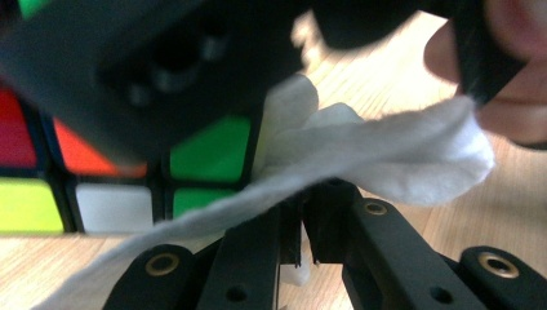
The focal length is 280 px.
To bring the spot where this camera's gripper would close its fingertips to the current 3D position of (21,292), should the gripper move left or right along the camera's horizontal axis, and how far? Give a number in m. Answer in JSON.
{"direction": "left", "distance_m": 0.125}

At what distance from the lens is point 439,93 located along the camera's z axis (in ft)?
0.779

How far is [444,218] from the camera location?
164 millimetres

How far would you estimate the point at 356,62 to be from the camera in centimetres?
25.7

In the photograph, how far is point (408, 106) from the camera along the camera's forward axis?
223 millimetres

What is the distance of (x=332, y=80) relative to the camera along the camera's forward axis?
0.238 metres

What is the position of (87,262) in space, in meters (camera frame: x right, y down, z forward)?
(-0.092, 0.053, 0.137)

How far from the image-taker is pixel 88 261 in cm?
13.7

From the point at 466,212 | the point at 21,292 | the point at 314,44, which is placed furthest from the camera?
the point at 314,44

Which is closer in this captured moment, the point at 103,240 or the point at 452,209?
the point at 103,240

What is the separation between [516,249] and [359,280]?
14.5 centimetres

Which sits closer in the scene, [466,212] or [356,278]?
[356,278]

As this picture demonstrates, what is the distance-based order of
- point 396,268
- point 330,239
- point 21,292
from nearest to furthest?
point 396,268 < point 330,239 < point 21,292

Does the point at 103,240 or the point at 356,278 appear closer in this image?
the point at 356,278

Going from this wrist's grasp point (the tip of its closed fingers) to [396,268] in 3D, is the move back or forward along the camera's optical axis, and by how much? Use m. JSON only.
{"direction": "back", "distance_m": 0.061}

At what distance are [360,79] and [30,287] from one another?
25.3 centimetres

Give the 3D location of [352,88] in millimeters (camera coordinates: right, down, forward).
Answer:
(66, -56, 234)

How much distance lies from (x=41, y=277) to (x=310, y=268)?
0.424ft

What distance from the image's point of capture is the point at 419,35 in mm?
296

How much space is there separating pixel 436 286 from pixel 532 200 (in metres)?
0.186

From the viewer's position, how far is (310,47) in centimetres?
26.9

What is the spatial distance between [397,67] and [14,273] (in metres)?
0.301

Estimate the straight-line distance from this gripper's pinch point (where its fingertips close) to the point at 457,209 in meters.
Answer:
0.118

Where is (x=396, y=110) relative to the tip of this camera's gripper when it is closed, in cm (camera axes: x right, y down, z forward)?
(8.7, -4.3, 10.7)

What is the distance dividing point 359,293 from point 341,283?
0.079 m

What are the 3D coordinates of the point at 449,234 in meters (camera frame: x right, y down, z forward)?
(0.100, 0.045, 0.158)

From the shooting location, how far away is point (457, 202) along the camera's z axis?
17.2 centimetres
